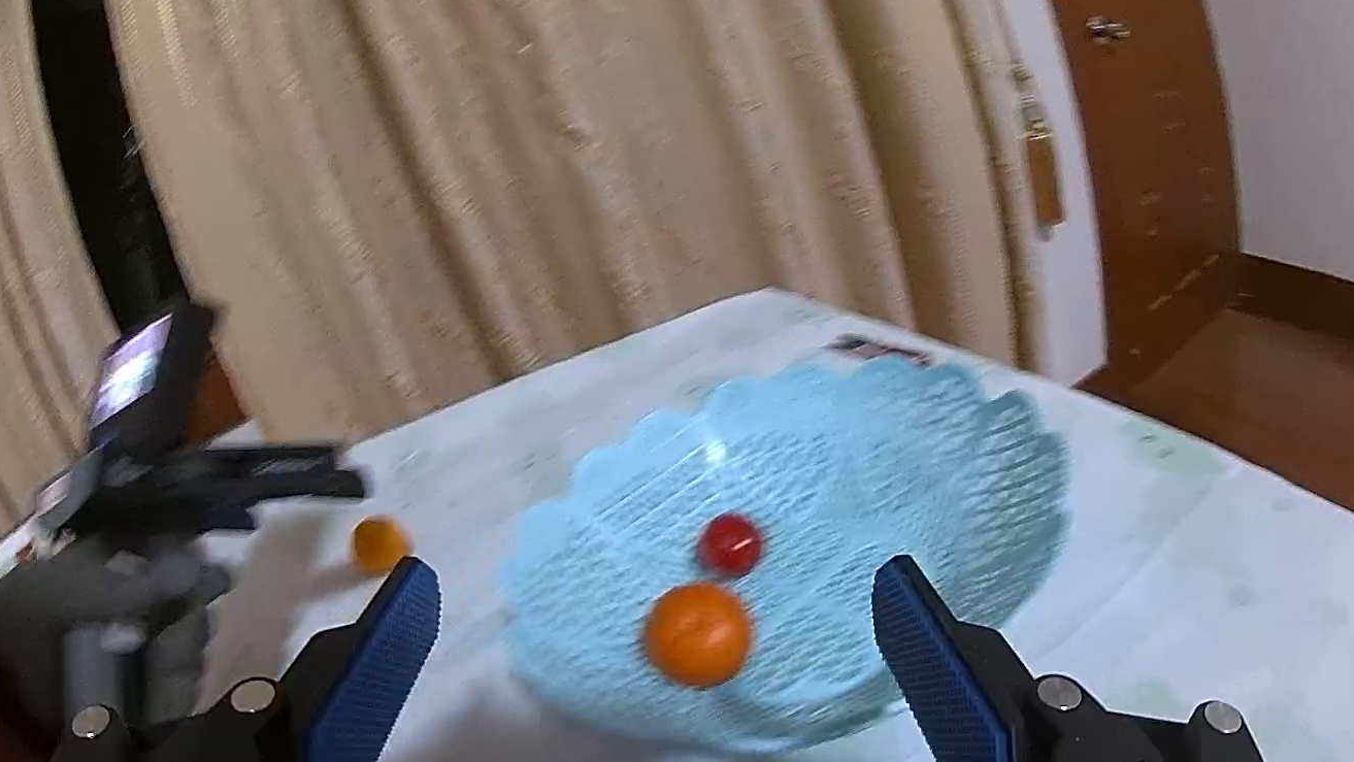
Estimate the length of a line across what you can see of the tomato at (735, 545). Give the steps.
True span ~ 2.7 cm
Edge pixels: (701, 534), (761, 554)
Apparent span = sqrt((761 - 701)**2 + (554 - 534)**2) = 63 px
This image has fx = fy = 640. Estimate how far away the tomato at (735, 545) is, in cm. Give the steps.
Distance from the camera = focal length * true span / apparent span = 640 * 2.7 / 63 = 27.4 cm
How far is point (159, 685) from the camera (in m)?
0.18
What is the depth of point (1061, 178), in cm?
109.6
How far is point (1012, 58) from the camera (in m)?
0.97
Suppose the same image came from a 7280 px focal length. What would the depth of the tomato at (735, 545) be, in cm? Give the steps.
Distance from the camera = focal length * true span / apparent span = 7280 * 2.7 / 63 = 312.0 cm
